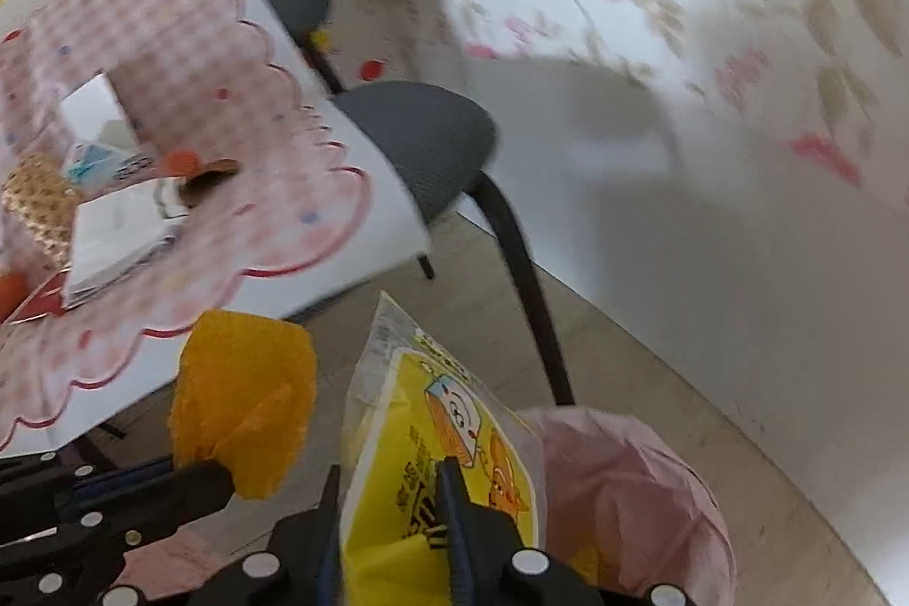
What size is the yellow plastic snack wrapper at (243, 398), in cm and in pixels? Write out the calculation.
Real span ≈ 5.3 cm
Edges: (230, 471), (259, 316)
Apparent span = √((259 - 230)² + (471 - 316)²) = 158 px
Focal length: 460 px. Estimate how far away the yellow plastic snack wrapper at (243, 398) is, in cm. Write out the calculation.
Distance from the camera = focal length × real span / apparent span = 460 × 5.3 / 158 = 15.4 cm
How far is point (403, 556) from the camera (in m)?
0.10
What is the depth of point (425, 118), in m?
0.29
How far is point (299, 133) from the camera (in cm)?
39.3
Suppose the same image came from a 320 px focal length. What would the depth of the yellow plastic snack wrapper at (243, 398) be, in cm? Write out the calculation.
Distance from the camera = focal length × real span / apparent span = 320 × 5.3 / 158 = 10.7 cm
